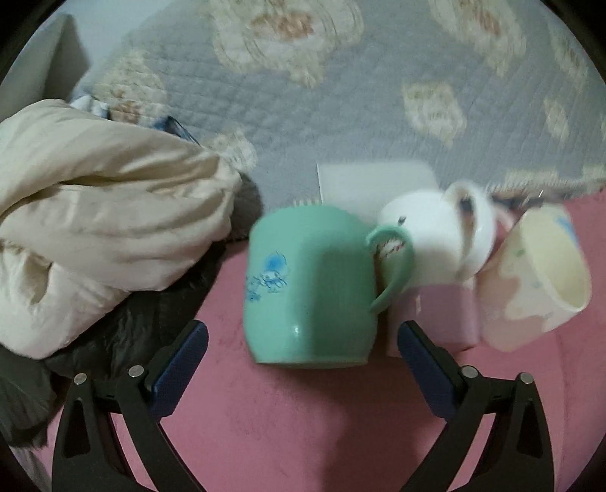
the surface at 261,168 to the surface at 297,391 depth separation (cm):
13.5
depth at the surface at 431,161 (cm):
26.6
lens-to-surface at 219,66 distance (cm):
22.4
depth to the surface at 482,327 (cm):
14.3
depth to the surface at 349,104 (cm):
25.1
distance camera to the surface at 475,183 (cm):
25.9
true distance the surface at 482,327 to the surface at 297,391 (cm):
15.8
